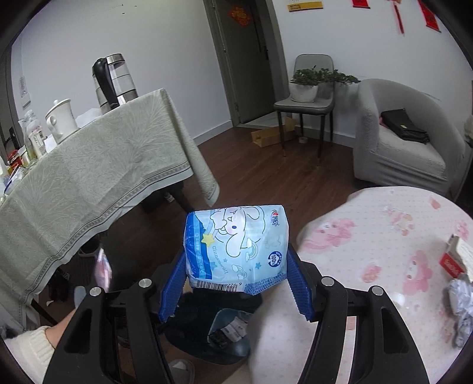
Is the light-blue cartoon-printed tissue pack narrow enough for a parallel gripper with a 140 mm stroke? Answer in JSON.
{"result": true}

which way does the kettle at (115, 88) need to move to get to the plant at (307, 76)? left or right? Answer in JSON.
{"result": "right"}

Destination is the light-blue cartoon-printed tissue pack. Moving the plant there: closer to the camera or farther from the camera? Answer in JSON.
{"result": "closer"}

